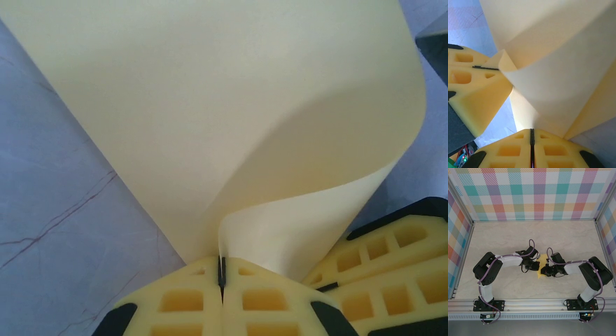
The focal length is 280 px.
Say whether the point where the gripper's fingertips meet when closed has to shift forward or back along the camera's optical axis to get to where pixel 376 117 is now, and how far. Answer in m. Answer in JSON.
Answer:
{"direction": "forward", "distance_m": 0.020}

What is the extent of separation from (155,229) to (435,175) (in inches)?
5.75

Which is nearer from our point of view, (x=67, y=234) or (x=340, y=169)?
(x=67, y=234)

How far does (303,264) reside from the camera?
11.0 centimetres

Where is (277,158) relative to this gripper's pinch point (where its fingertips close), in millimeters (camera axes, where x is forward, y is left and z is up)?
(2, -19, 38)

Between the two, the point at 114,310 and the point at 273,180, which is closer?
the point at 114,310

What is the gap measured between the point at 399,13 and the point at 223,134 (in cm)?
9.0

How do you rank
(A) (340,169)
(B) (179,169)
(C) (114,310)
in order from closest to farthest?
1. (C) (114,310)
2. (B) (179,169)
3. (A) (340,169)

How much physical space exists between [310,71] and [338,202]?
5.3cm

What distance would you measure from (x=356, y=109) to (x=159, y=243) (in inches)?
3.49

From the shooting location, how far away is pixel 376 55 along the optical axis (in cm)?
10.7

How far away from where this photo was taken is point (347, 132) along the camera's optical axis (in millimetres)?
107

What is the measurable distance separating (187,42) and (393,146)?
0.330ft

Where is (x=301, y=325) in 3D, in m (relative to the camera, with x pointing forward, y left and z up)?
(0.055, -0.017, -0.032)

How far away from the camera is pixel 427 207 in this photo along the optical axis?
101 mm

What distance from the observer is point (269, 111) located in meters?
0.090

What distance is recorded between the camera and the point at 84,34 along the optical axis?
0.064 meters

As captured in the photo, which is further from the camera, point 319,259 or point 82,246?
point 319,259

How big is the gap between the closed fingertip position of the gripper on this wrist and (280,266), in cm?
2.5

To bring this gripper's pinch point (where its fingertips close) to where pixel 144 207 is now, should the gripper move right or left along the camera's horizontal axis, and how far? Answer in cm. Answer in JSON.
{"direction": "left", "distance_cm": 2.3}

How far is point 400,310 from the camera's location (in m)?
0.079

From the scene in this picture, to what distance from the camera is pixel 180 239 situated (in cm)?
8.6

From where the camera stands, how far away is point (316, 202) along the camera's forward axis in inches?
4.12

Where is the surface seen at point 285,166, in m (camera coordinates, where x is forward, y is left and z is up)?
(0.097, -0.023, 0.001)

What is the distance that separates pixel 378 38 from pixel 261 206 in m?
0.080

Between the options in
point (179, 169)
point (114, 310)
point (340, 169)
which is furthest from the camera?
point (340, 169)

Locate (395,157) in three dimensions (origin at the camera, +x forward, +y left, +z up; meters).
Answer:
(0.123, -0.079, 0.005)
